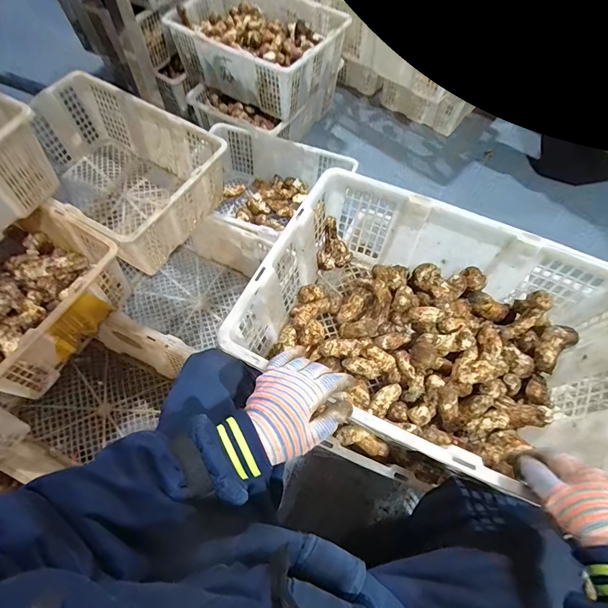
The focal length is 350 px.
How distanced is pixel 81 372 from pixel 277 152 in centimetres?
82.5

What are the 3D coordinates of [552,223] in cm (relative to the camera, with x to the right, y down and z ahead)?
(76.2, -23.7, 113.4)

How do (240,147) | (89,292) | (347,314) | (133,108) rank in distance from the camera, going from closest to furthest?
(347,314)
(89,292)
(133,108)
(240,147)

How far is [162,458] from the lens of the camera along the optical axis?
294 millimetres

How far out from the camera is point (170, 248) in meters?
0.842

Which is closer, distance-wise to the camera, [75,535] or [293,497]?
[75,535]

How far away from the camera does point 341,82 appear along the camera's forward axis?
1400 mm

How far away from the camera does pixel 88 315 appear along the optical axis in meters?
0.694

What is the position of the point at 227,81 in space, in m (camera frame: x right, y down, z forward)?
(-0.225, -0.641, 1.096)

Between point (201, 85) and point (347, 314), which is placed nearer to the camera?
point (347, 314)

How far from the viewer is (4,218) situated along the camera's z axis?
2.137 feet

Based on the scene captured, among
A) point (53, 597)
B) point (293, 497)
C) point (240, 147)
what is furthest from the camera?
point (240, 147)

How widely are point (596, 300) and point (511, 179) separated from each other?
85.2 centimetres

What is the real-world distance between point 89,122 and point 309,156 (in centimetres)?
57.9

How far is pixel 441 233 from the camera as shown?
0.569 meters

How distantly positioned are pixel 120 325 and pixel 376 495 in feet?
2.283

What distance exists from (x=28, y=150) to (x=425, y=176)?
1.044 metres

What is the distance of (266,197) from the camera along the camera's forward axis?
108.2 cm

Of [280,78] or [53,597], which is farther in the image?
[280,78]

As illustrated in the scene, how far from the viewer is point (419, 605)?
0.348 m

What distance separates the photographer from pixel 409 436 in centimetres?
37.9

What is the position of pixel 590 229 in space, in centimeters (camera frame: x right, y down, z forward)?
(86.9, -21.7, 112.1)

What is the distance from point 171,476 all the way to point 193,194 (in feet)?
2.166
